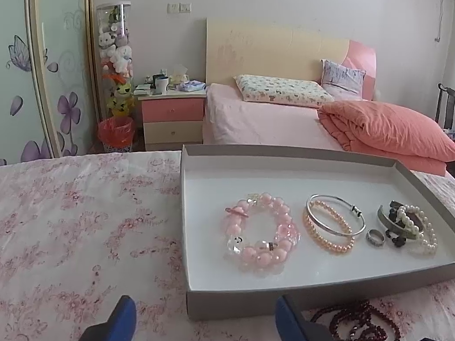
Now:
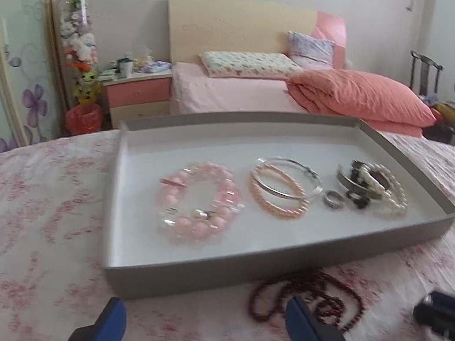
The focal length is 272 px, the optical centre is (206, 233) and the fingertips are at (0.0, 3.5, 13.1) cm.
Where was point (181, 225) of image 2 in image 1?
[248, 255]
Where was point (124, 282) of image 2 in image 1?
[199, 305]
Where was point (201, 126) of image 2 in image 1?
[255, 157]
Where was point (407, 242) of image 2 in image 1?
[436, 279]
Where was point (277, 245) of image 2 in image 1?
[331, 278]
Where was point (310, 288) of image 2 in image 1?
[358, 318]
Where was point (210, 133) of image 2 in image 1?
[264, 166]
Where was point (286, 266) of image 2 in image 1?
[338, 297]
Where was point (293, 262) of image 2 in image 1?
[344, 294]
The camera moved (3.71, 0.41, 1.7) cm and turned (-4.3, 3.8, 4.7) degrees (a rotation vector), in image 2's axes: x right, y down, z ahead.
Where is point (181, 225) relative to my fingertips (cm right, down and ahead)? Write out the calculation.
In image 1: (248, 255)
Lens distortion: small
With the camera's turn undone = (248, 255) rotated by (4.3, -3.8, -4.7) degrees = (230, 232)
Shift in x = 230 - 181 = 49 px
Pixels from centre = 230 - 206 = 24 px
Depth = (focal length * move right - pixels from centre * move ahead) / shift = (272 * 3.71 - 24 * 1.7) / 49 = (1009.12 - 40.8) / 49 = 968.32 / 49 = 19.8 cm
Right of the camera = (x - centre x) * depth / focal length = (181 - 206) * 19.8 / 272 = -1.8 cm
Down from the camera = (y - centre y) * depth / focal length = (225 - 233) * 19.8 / 272 = -0.6 cm
From the fingertips = (right, down, depth) - fingertips = (-1.8, -0.6, 19.8) - (0.0, 3.5, 13.1) = (-1.8, -4.1, 6.7) cm
Would closing now pinch that exact spot? no
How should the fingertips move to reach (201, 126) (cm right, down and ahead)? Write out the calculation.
In image 1: (255, 157)
Lens distortion: too large to triangulate
Depth by eye ≈ 29.7 cm
Right of the camera ≈ -0.6 cm
Down from the camera ≈ -12.5 cm
From the fingertips = (right, down, depth) - fingertips = (-0.6, -12.5, 29.7) - (0.0, 3.5, 13.1) = (-0.6, -16.0, 16.6) cm
Would closing now pinch that exact spot? no
